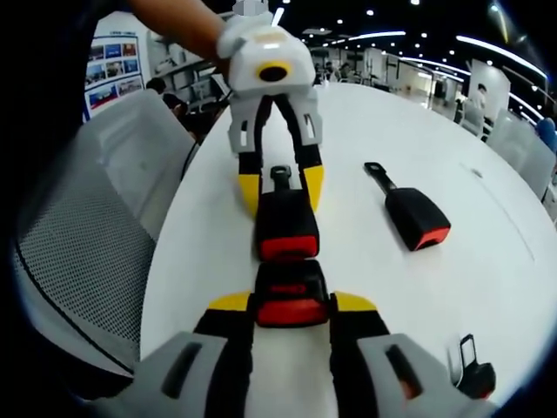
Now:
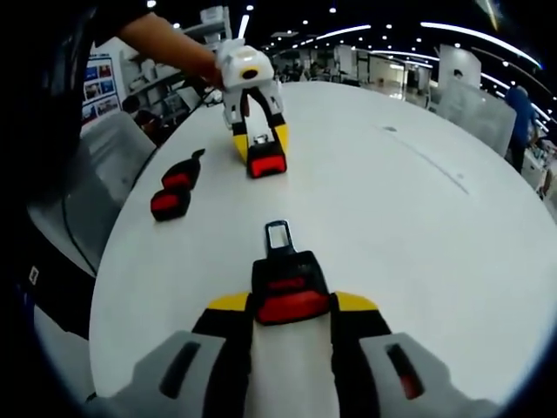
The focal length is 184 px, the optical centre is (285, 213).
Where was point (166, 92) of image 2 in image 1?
[193, 78]
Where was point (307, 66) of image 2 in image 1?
[336, 66]
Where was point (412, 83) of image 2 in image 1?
[440, 93]
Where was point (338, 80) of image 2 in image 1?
[369, 84]
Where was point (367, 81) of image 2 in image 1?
[397, 87]
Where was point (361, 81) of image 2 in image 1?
[392, 87]
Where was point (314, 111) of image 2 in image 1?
[398, 131]
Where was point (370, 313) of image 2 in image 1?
on the gripper
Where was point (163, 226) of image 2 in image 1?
[279, 335]
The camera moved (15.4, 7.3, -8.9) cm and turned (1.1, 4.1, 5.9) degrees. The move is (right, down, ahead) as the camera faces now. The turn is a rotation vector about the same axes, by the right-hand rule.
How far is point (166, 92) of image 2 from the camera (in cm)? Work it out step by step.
Match in image 1: (193, 78)
Lens distortion: too large to triangulate
Estimated depth ≈ 211.1 cm
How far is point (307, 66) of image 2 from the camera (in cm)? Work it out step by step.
Match in image 1: (336, 66)
Lens distortion: too large to triangulate
Estimated depth ≈ 439.5 cm
